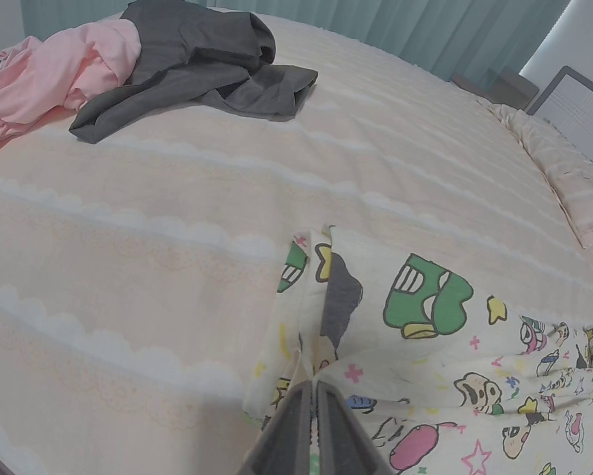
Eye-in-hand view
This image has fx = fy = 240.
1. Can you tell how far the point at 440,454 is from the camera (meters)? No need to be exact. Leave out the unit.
0.08
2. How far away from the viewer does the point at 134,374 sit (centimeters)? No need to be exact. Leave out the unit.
9
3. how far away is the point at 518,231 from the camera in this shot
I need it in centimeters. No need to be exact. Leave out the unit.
25
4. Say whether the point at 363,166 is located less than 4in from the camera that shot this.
no
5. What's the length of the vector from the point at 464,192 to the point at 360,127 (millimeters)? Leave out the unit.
153
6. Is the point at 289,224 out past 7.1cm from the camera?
yes
